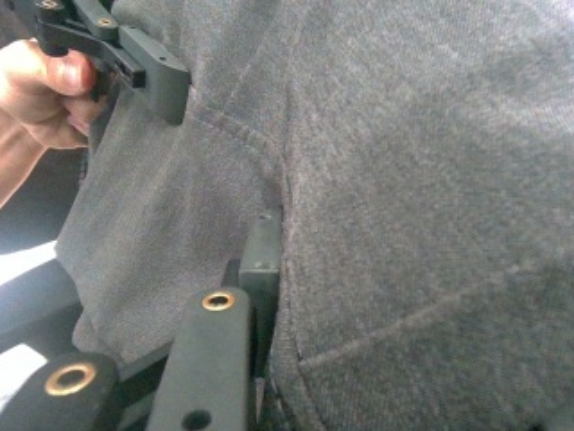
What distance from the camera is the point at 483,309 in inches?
2.07

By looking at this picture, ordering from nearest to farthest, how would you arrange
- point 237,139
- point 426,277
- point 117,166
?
1. point 426,277
2. point 237,139
3. point 117,166

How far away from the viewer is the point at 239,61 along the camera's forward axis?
0.11m

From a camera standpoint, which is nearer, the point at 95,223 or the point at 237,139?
the point at 237,139

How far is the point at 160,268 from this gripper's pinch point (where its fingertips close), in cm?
7.2

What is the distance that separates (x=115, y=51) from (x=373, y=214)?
0.14 m

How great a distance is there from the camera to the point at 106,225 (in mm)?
174

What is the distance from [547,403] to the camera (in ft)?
0.17

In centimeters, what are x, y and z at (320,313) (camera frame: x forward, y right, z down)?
(6.6, 0.6, 1.7)

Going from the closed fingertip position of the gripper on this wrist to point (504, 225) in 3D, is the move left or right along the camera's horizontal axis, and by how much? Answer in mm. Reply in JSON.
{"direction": "right", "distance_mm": 18}

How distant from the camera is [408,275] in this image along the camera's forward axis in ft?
0.20

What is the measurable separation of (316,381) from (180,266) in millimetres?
92

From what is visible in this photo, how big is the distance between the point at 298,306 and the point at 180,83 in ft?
0.32

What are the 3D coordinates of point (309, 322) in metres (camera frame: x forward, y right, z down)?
(0.067, 0.004, 0.018)

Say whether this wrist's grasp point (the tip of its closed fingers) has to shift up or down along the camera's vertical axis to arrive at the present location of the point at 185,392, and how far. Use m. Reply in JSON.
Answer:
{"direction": "down", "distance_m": 0.018}

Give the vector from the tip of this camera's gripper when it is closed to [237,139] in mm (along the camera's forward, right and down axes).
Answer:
(7, -28, -30)

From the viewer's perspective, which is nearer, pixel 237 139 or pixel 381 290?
pixel 381 290

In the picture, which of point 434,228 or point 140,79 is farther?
point 140,79

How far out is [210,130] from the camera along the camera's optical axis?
4.95 inches

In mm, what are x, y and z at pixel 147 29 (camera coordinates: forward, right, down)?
(168, -59, -80)

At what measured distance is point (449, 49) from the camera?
66 millimetres

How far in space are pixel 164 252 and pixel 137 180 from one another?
3.8 cm

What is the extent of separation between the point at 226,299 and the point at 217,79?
0.240 ft

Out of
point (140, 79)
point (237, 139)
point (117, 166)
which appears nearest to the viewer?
point (237, 139)

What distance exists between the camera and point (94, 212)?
0.18m

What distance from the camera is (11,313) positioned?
0.44 m
